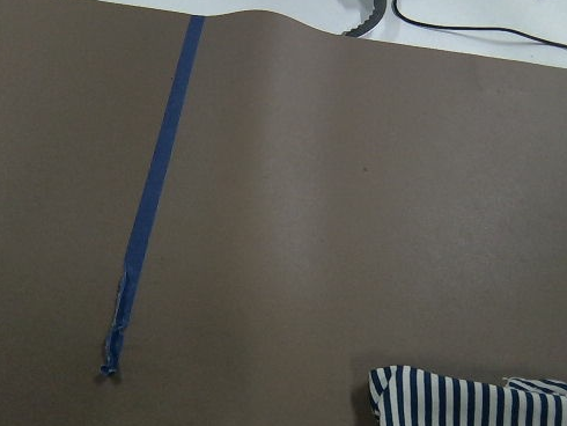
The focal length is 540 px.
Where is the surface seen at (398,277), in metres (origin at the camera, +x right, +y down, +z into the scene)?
(0.063, 0.035, 0.292)

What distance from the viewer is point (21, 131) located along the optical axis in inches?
12.67

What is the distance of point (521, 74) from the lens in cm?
38.4

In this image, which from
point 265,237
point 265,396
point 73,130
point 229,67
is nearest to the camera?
point 265,396

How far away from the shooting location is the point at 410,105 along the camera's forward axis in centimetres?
35.8

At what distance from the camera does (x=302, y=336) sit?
0.886 feet

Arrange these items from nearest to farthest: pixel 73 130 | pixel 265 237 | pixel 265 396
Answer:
1. pixel 265 396
2. pixel 265 237
3. pixel 73 130

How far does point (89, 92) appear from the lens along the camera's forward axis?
13.45 inches

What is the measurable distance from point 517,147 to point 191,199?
213 mm

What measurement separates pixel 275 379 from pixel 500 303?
0.129 m

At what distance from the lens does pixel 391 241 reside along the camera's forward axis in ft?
0.994

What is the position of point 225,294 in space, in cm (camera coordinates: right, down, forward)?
(-3.0, 4.2, 27.8)

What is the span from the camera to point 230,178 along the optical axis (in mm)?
316

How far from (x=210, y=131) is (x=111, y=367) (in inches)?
5.89

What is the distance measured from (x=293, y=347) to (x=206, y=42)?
22.0cm

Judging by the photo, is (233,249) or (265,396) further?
(233,249)

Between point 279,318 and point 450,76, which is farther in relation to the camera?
point 450,76

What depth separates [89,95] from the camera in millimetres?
340

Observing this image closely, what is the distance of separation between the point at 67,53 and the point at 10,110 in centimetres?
5.5

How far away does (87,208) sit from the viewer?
29.9 cm

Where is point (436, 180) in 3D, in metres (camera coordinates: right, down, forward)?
(0.094, -0.020, 0.328)

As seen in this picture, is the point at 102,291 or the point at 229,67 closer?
the point at 102,291

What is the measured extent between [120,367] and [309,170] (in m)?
0.151
